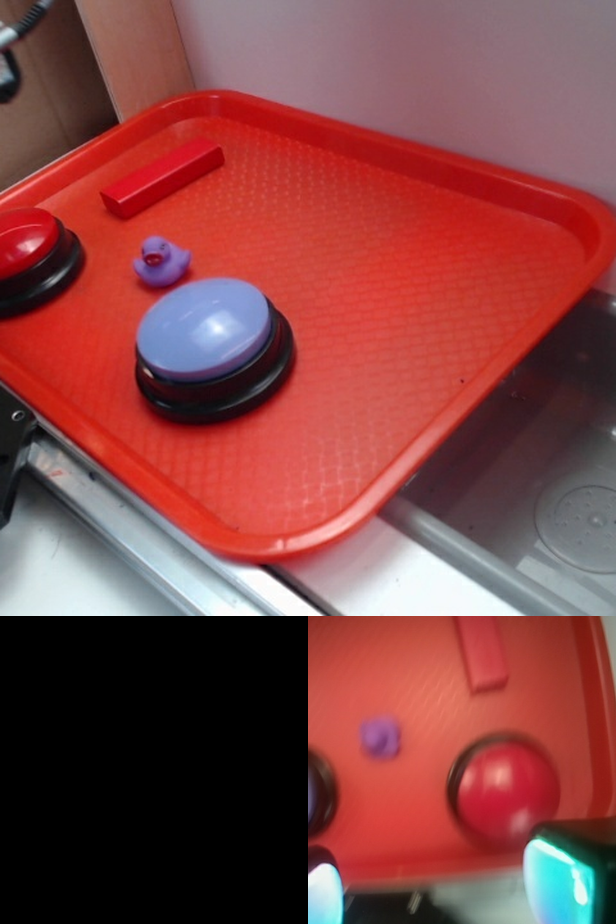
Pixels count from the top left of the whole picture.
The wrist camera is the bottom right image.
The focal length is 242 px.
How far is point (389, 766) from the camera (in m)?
0.203
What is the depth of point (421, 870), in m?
0.196
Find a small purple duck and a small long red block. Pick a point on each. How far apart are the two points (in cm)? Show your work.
Small purple duck: pixel (380, 736), depth ≈ 18.2 cm
Small long red block: pixel (481, 641), depth ≈ 18.0 cm
Gap in the image plane ≈ 10.5 cm
Depth gap = 18.2 − 18.0 = 0.2 cm
Total distance = √(gap in the image plane² + depth gap²) = √(10.5² + 0.2²) = 10.5 cm
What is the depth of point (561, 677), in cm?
18.5
